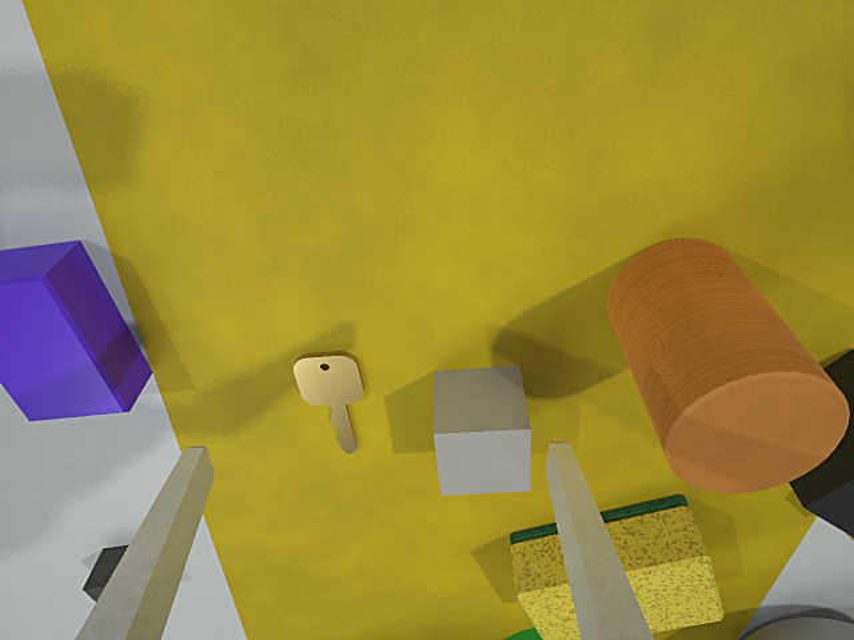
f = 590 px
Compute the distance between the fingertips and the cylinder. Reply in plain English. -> I'd put it at 9.7 cm.
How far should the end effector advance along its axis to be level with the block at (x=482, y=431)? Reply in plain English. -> Roughly 6.5 cm.
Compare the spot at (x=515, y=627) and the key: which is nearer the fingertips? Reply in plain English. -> closer: the key
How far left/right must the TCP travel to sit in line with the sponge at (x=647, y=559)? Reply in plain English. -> About 11.8 cm to the right.
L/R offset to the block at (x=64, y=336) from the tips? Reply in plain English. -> About 11.9 cm to the left.
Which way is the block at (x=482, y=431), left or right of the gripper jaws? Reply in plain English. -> Right, no doubt.
